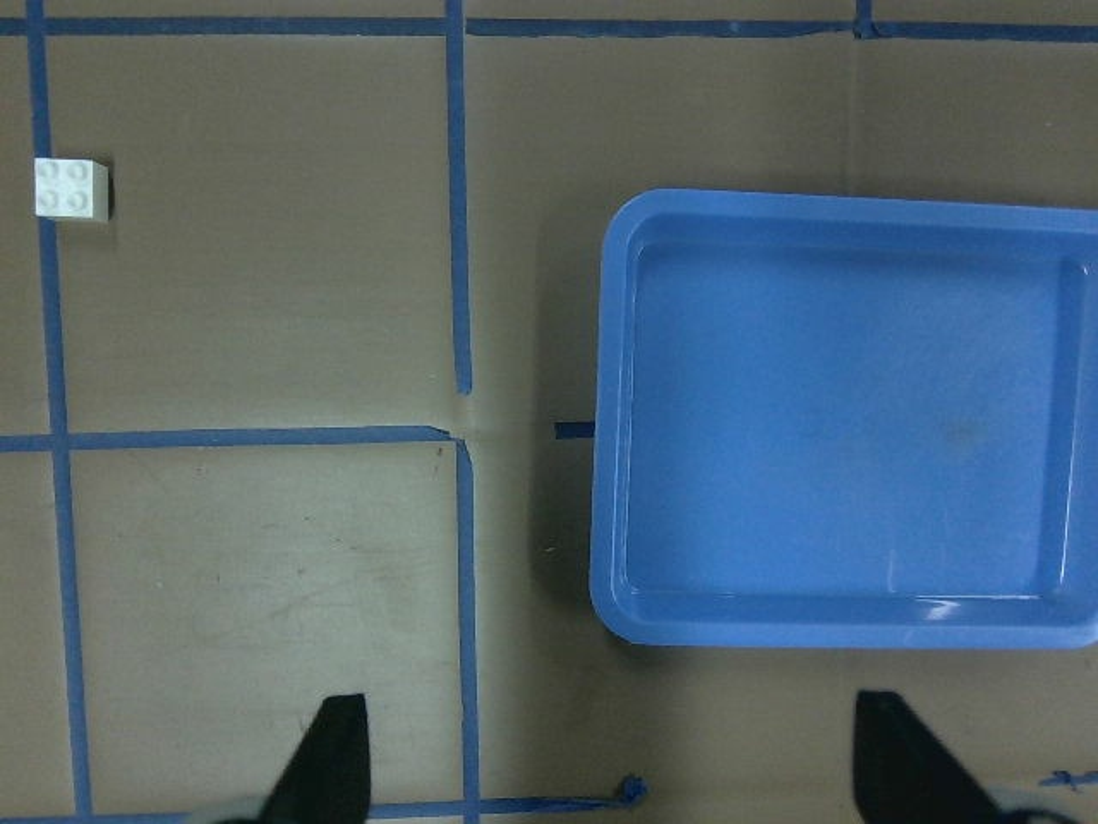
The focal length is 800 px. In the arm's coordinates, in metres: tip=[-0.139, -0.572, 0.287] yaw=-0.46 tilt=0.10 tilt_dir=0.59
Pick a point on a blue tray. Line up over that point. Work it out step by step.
Blue tray: pixel (848, 421)
Spot straight below the gripper: (554, 502)
Gap right in the picture ~ 0.171 m
Gap up in the picture ~ 0.042 m
Picture right, in the arm's axes = (cos(yaw), sin(yaw)) = (cos(-0.46), sin(-0.46)) = (0.896, -0.444)
Picture up, in the arm's axes = (-sin(yaw), cos(yaw)) = (0.444, 0.896)
Move = gap right * picture right + gap up * picture up = 0.171 * (0.896, -0.444) + 0.042 * (0.444, 0.896) = (0.172, -0.038) m
Goal = tip + move = (-0.139, -0.572) + (0.172, -0.038) = (0.033, -0.610) m
Distance to move = sqrt(0.172**2 + (-0.038)**2) = 0.176 m
Lined up already (within 0.02 m)? 0.176 >= 0.02, so no
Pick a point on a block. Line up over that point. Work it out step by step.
Block: pixel (71, 187)
Spot straight below the gripper: (554, 502)
Gap right in the picture ~ -0.254 m
Gap up in the picture ~ 0.177 m
Picture right, in the arm's axes = (cos(yaw), sin(yaw)) = (cos(-0.46), sin(-0.46)) = (0.896, -0.444)
Picture up, in the arm's axes = (-sin(yaw), cos(yaw)) = (0.444, 0.896)
Move = gap right * picture right + gap up * picture up = -0.254 * (0.896, -0.444) + 0.177 * (0.444, 0.896) = (-0.149, 0.271) m
Goal = tip + move = (-0.139, -0.572) + (-0.149, 0.271) = (-0.288, -0.301) m
Distance to move = sqrt((-0.149)**2 + 0.271**2) = 0.309 m
Lined up already (within 0.02 m)? 0.309 >= 0.02, so no
